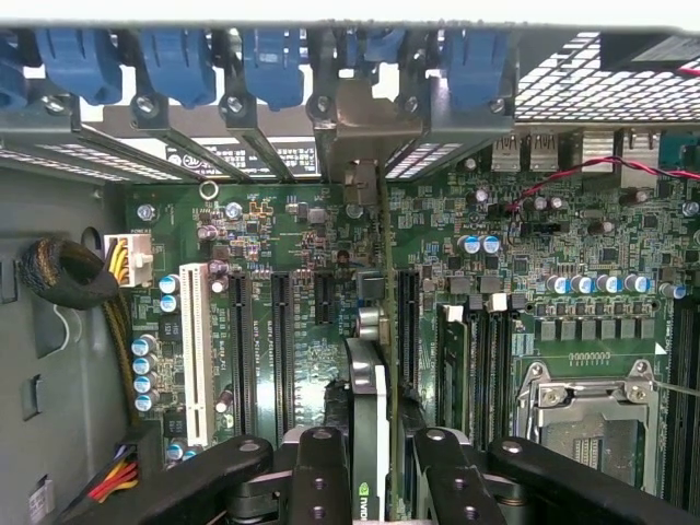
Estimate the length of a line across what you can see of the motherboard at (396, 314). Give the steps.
Real size ≈ 27.6 cm
Edges: (131, 296), (676, 333)
Size in the image = √((676 - 131)² + (333 - 296)²) = 546 px
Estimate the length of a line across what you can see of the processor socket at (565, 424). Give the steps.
Real size ≈ 7.8 cm
Edges: (514, 423), (657, 427)
Size in the image = √((657 - 514)² + (427 - 423)²) = 143 px
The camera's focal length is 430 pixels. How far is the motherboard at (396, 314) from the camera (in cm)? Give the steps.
Depth = focal length × real size / size in the image = 430 × 27.6 / 546 = 21.7 cm
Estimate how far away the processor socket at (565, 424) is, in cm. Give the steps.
Depth = focal length × real size / size in the image = 430 × 7.8 / 143 = 23.5 cm
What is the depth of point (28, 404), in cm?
15.1
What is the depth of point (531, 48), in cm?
10.3
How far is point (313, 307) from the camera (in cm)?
21.3
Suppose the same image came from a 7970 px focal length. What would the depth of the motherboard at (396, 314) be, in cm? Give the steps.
Depth = focal length × real size / size in the image = 7970 × 27.6 / 546 = 402.9 cm
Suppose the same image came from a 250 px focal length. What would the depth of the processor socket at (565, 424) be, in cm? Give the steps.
Depth = focal length × real size / size in the image = 250 × 7.8 / 143 = 13.6 cm
